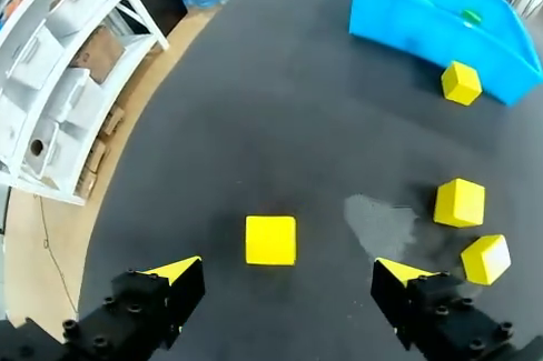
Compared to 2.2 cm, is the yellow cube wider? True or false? true
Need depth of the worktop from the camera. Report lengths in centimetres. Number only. 20.3
